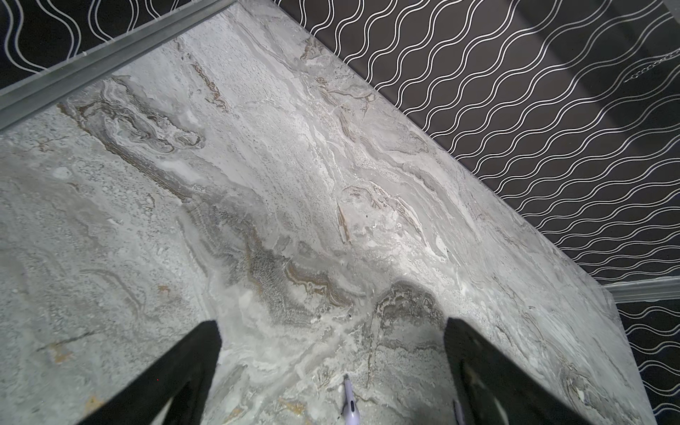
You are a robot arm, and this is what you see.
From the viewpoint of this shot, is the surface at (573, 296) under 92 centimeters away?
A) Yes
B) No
A) Yes

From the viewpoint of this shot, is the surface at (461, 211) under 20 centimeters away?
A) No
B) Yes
A) No

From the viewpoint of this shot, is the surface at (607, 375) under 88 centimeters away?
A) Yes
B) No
A) Yes

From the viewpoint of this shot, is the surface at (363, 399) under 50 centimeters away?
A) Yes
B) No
A) Yes

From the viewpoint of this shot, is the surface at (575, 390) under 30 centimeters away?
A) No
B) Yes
A) No

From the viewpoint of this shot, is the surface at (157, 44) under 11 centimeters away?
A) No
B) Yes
A) No

